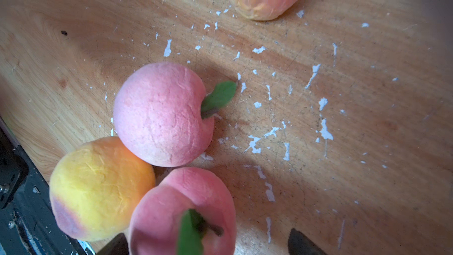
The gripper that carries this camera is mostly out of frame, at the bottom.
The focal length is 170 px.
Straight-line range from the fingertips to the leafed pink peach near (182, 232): 2 cm.
